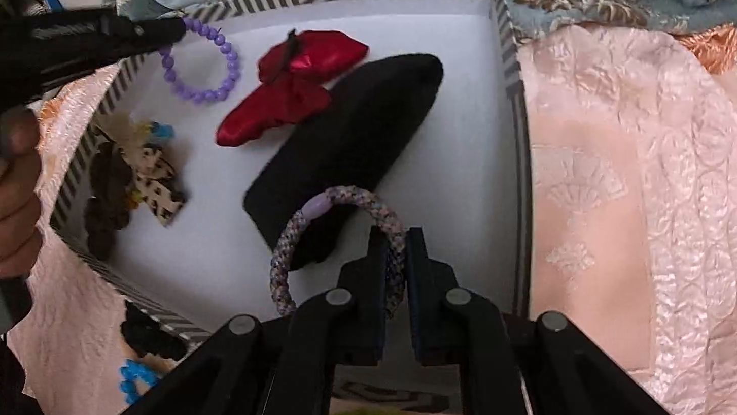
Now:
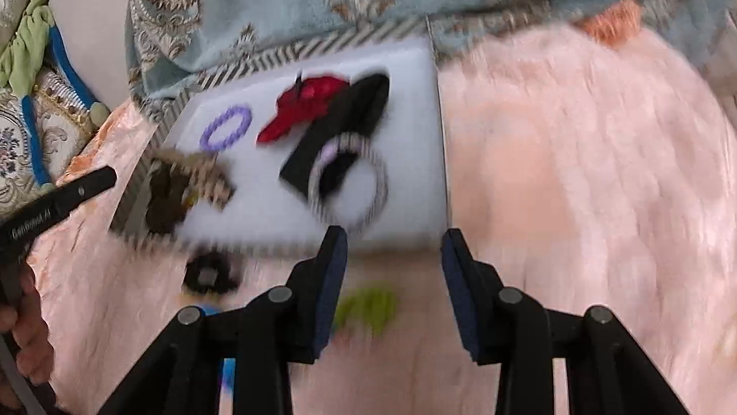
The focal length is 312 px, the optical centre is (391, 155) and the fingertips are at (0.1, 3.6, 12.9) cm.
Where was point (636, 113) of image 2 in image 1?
[736, 184]
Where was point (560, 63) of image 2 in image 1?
[665, 88]
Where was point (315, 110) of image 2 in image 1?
[308, 97]
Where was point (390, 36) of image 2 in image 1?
out of view
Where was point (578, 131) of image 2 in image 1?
[674, 194]
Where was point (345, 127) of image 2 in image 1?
[354, 143]
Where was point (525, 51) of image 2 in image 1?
[629, 59]
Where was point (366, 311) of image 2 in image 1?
out of view
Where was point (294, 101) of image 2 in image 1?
[281, 71]
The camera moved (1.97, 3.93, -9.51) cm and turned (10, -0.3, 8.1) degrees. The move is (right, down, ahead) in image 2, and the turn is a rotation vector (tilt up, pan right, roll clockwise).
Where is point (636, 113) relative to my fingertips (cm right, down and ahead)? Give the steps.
In image 1: (736, 184)
Lens distortion: too large to triangulate
Estimated depth ~ 19.1 cm
Right of the camera ~ 19.7 cm
Down from the camera ~ -3.4 cm
Offset = (right, down, depth) - fingertips = (19.7, -3.4, 19.1) - (0.1, 3.6, 12.9) = (19.6, -7.0, 6.2) cm
If I closed now, would that point be between the fingertips? no
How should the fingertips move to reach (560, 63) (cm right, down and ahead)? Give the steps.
In image 1: (665, 88)
Lens distortion: too large to triangulate
Estimated depth ~ 22.5 cm
Right of the camera ~ 14.2 cm
Down from the camera ~ -7.7 cm
Offset = (right, down, depth) - fingertips = (14.2, -7.7, 22.5) - (0.1, 3.6, 12.9) = (14.1, -11.3, 9.6) cm
If I closed now, would that point be between the fingertips? no
